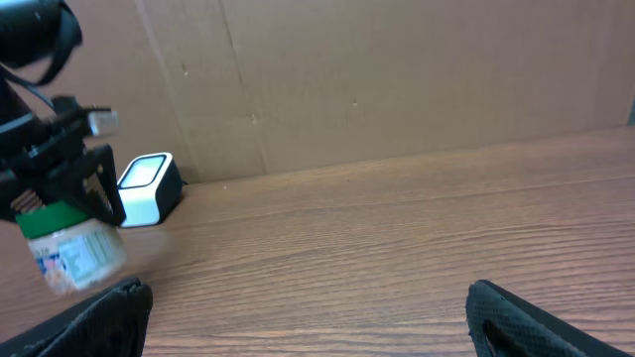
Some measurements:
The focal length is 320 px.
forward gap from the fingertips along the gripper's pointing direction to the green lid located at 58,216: 16.5 centimetres
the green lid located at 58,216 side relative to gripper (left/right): Left
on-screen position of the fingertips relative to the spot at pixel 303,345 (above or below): Above
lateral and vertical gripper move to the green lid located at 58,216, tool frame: 22.5 centimetres left, then 7.5 centimetres down
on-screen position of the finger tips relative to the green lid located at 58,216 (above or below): Below
